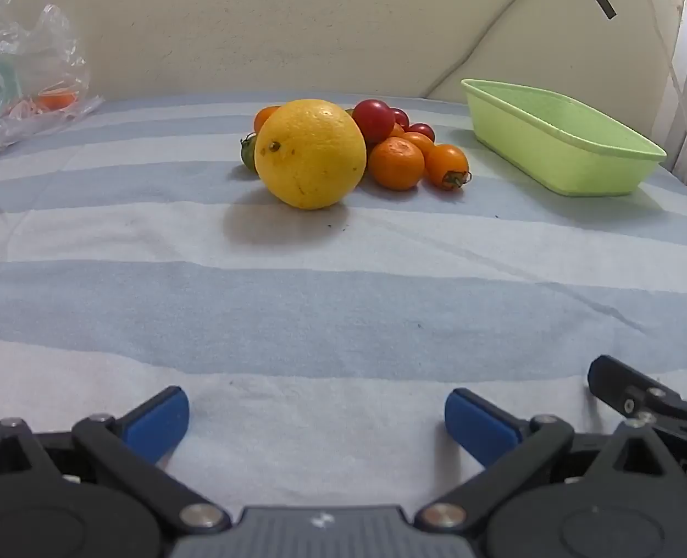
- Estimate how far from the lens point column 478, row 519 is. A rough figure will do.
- 6 centimetres
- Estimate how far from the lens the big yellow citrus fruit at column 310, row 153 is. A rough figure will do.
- 21 centimetres
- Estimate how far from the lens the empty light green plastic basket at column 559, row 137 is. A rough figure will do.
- 26 centimetres
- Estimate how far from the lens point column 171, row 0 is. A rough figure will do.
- 39 centimetres
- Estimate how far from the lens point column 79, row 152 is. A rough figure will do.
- 32 centimetres
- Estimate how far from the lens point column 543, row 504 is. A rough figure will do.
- 6 centimetres
